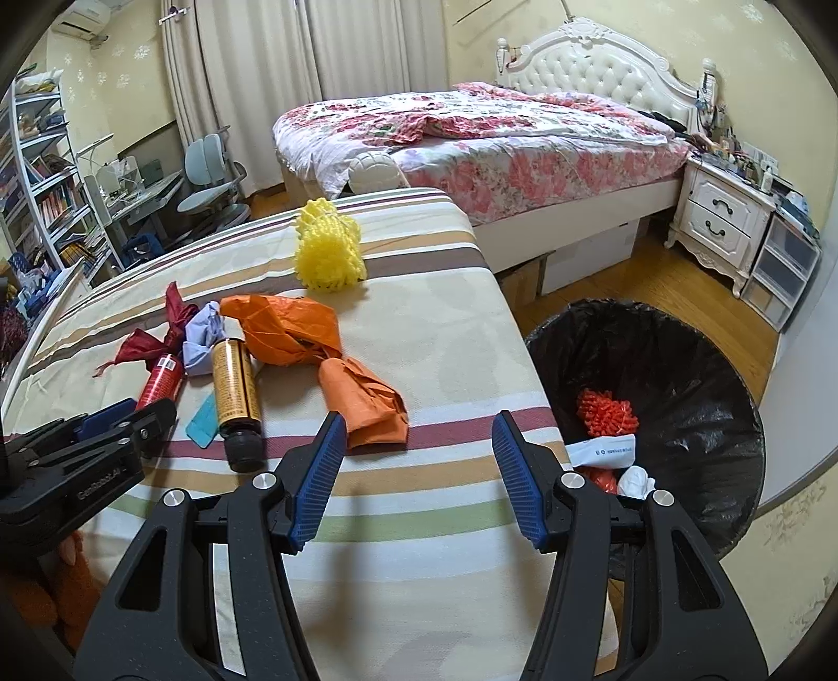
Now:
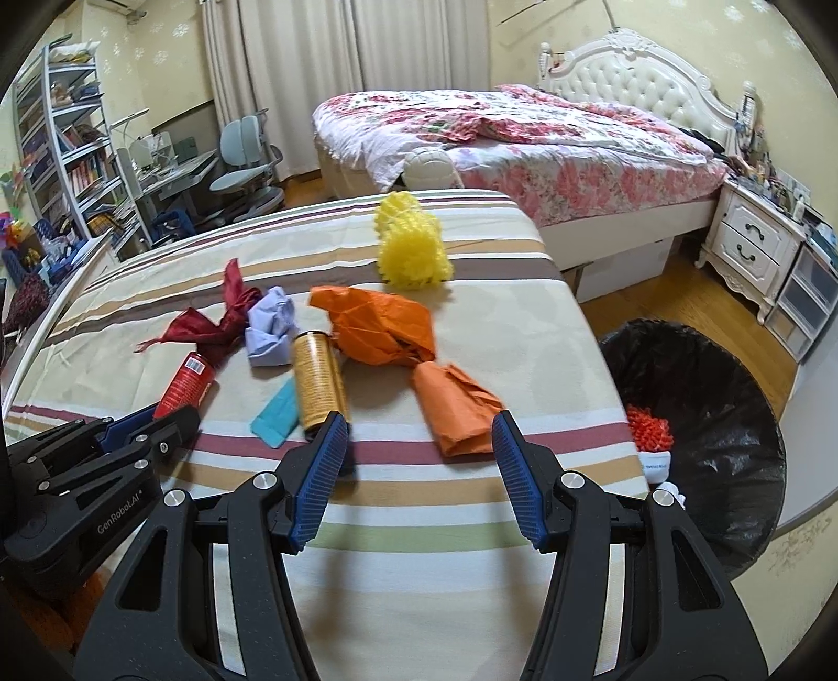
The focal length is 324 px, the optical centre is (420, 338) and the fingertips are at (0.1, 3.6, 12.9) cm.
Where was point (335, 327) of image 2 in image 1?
[244, 332]
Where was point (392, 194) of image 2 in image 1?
[310, 203]
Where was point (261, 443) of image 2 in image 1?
[193, 444]
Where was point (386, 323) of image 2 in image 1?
[286, 325]
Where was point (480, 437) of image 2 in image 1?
[370, 427]
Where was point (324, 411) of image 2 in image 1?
[232, 408]
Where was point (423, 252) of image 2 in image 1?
[334, 255]
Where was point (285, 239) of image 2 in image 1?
[229, 255]
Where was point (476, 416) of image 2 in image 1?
[368, 407]
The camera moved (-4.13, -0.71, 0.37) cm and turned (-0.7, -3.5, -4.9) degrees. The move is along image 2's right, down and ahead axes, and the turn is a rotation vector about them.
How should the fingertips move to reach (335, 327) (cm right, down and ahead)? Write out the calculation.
In image 1: (244, 332)
Lens distortion: too large to triangulate
Estimated depth ≈ 15.4 cm
Right of the camera = (x - centre x) · depth / focal length = (335 - 420) · 15.4 / 324 = -4.0 cm
Down from the camera = (y - centre y) · depth / focal length = (327 - 338) · 15.4 / 324 = -0.5 cm
From the fingertips = (right, down, depth) - fingertips = (-4.0, -0.5, 15.4) - (0.1, 3.6, 12.9) = (-4.1, -4.1, 2.5) cm
If I closed now, would that point be between the fingertips? no
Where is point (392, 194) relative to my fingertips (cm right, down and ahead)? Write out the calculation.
In image 1: (310, 203)
Lens distortion: too large to triangulate
Estimated depth ≈ 22.1 cm
Right of the camera ≈ -2.0 cm
Down from the camera ≈ -10.6 cm
From the fingertips = (right, down, depth) - fingertips = (-2.0, -10.6, 22.1) - (0.1, 3.6, 12.9) = (-2.1, -14.2, 9.2) cm
If I closed now, would that point be between the fingertips? no
